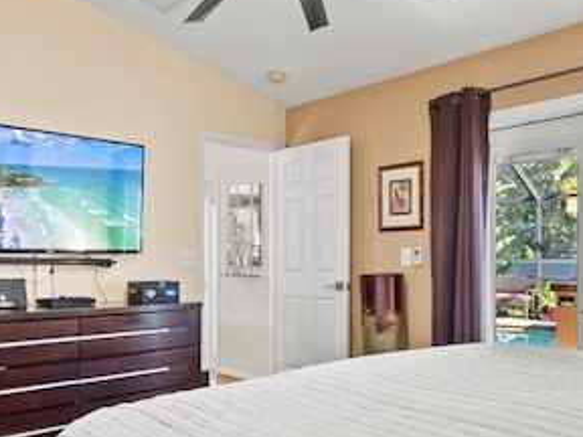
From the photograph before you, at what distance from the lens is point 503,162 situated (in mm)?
3718

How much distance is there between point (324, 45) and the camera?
400 centimetres

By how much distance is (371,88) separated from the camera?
4.42m

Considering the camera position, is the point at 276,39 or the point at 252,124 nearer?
the point at 276,39

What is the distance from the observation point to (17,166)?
10.9 feet

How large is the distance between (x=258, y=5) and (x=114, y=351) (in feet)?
7.29

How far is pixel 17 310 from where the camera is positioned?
9.96 feet

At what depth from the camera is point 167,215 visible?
4189 mm

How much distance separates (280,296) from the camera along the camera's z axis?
190 inches

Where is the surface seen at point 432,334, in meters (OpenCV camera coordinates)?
(0.90, 0.77, 3.79)

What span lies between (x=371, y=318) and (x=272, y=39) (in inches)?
79.4

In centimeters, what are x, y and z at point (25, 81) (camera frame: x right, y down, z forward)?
(-163, -82, 353)

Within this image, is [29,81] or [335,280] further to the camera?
[335,280]

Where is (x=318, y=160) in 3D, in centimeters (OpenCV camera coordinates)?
(20, -43, 462)

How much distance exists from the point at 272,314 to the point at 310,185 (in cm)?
113

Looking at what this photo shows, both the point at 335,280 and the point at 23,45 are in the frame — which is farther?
the point at 335,280

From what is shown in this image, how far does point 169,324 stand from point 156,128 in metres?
1.46

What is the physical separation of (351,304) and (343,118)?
1.44 metres

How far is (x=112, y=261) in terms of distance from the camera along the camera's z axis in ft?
12.5

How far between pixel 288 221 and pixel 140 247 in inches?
53.4

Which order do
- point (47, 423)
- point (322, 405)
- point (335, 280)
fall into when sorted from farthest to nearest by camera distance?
point (335, 280) → point (47, 423) → point (322, 405)

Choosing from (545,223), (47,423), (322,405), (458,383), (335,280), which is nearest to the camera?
(322,405)

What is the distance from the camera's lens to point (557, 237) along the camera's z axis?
345cm
